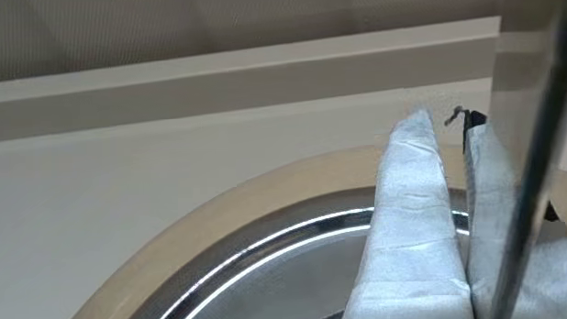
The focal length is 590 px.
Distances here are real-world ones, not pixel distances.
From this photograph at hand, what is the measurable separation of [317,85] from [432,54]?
0.190ft

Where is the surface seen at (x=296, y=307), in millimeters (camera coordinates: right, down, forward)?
(6, 59, 240)

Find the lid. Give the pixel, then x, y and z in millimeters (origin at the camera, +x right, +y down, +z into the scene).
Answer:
(248,284), at (-13, 51, 248)

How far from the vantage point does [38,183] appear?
1.001 feet

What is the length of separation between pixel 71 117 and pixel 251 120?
8.6cm

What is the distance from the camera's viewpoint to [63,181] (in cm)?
30.3

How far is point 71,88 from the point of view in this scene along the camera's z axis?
0.985 ft

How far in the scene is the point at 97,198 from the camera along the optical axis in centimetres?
29.4

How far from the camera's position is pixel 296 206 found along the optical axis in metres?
0.261

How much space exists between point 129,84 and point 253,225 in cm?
9.2

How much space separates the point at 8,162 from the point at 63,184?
35mm

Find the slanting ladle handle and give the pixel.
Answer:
(550, 55)

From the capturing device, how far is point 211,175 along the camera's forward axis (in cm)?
28.8

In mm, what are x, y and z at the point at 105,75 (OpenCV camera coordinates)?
(-81, -39, 300)

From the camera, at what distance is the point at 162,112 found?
30.9 cm

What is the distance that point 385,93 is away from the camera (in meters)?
0.294
